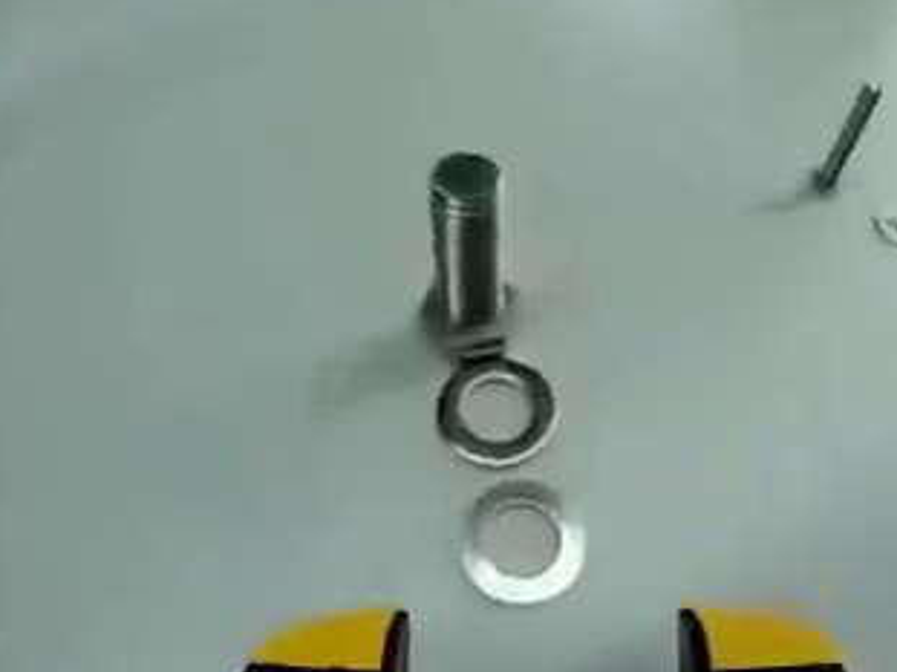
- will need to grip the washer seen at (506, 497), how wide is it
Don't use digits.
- three centimetres
